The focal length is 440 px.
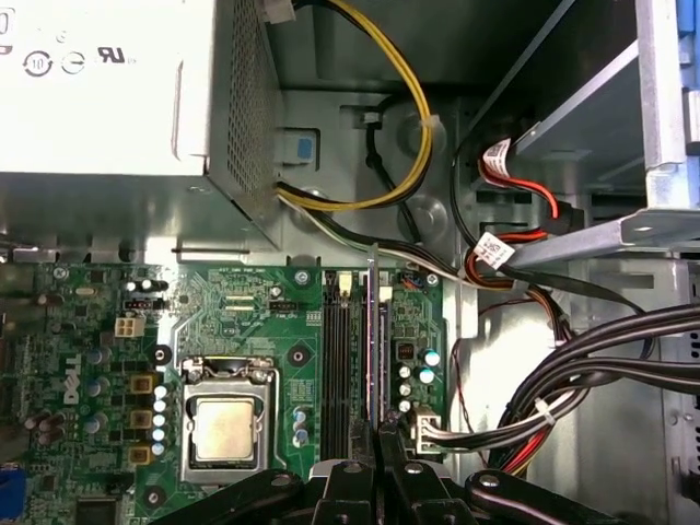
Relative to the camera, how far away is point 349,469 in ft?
0.355

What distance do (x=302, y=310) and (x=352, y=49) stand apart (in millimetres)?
138

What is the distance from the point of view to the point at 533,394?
19.3cm

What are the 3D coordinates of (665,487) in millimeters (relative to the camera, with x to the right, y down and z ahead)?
(191, 132, 258)

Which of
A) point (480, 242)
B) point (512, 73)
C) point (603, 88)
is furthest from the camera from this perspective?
point (512, 73)

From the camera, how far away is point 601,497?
0.839ft

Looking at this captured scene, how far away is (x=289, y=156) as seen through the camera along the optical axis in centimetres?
25.7

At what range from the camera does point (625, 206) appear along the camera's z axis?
0.260 m

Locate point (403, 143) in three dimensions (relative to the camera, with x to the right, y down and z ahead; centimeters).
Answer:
(3.3, -7.5, 26.2)

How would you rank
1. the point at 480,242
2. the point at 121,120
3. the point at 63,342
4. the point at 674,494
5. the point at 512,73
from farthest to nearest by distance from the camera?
the point at 674,494 → the point at 63,342 → the point at 512,73 → the point at 480,242 → the point at 121,120

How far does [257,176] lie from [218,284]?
0.292ft

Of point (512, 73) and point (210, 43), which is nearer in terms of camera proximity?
point (210, 43)

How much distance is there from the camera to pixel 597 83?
13.4 cm

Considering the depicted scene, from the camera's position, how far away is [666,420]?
0.261 meters

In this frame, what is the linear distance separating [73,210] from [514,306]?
228 millimetres

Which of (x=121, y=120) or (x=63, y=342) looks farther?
(x=63, y=342)

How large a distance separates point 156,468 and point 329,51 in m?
0.237

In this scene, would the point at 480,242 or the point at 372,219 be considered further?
the point at 372,219

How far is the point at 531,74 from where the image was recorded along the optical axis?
0.180 m

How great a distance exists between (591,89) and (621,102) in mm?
14

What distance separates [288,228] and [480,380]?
14.4cm

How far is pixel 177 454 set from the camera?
23.0 cm

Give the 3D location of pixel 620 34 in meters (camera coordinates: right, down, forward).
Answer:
(0.078, -0.067, 0.124)
